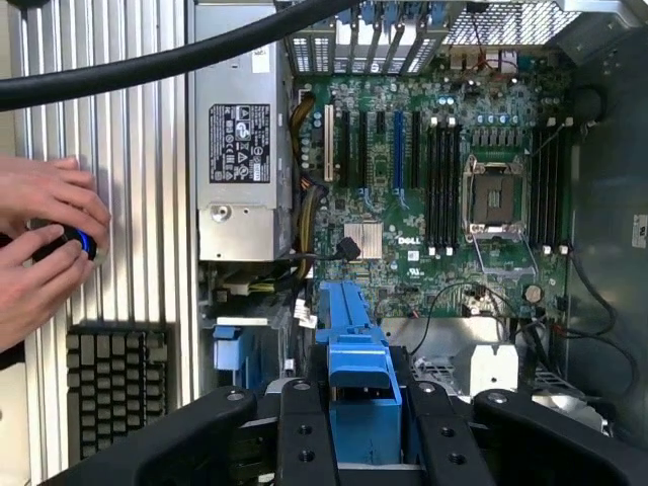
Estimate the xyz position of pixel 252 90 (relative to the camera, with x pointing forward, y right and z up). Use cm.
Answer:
(32.3, -5.8, 12.8)

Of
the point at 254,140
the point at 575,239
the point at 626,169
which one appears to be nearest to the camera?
the point at 254,140

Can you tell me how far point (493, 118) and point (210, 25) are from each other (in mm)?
324

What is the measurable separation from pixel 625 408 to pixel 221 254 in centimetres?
41.3

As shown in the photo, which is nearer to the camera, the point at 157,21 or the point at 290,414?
the point at 290,414

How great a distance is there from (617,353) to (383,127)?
1.118ft

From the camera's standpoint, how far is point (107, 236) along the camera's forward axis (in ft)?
1.607

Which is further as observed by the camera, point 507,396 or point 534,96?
point 534,96

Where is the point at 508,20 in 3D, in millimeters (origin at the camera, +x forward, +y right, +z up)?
(362, 170, 208)

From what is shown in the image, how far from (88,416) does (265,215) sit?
1.204 feet

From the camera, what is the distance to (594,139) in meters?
0.431

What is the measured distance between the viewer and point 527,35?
0.402 metres

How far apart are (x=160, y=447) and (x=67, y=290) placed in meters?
0.436

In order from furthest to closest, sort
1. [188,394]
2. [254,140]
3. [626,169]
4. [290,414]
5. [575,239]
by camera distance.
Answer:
[188,394] > [575,239] > [626,169] > [254,140] > [290,414]

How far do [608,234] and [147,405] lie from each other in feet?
1.814

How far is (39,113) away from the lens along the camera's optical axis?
0.488 meters

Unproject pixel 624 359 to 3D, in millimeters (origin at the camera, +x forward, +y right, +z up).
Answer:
(386, 294, -110)

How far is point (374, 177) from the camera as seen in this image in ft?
1.557

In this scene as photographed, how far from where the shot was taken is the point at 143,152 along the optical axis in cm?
49.5

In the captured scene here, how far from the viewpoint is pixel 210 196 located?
0.329 meters

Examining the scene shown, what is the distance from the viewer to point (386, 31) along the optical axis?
36.3 cm

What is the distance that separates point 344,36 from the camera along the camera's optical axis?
1.230ft

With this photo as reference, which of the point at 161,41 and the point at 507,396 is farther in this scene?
the point at 161,41
